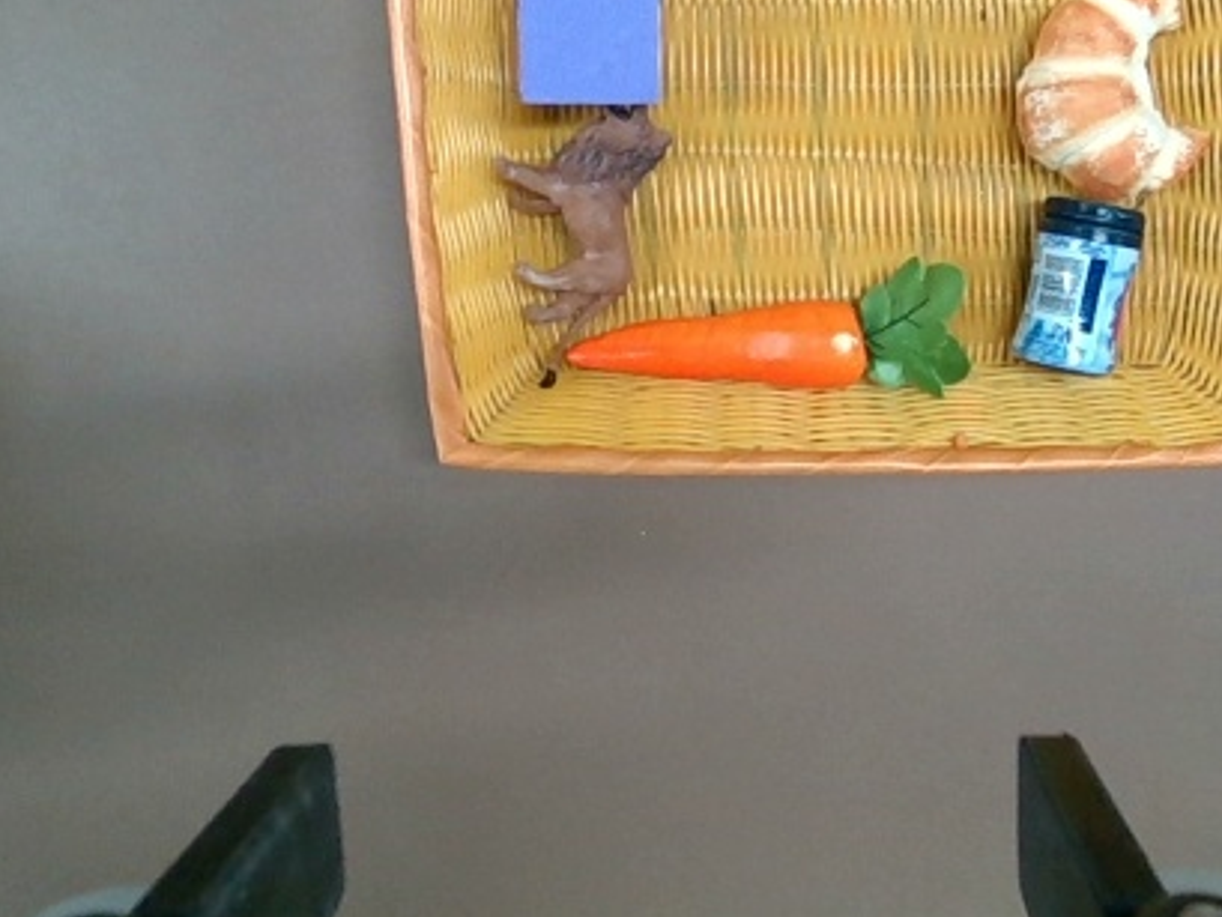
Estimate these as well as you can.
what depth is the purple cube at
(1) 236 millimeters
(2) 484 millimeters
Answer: 2
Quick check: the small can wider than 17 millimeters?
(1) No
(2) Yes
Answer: 2
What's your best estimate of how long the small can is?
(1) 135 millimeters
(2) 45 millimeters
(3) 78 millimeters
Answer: 3
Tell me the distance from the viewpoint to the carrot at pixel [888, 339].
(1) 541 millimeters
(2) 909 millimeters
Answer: 1
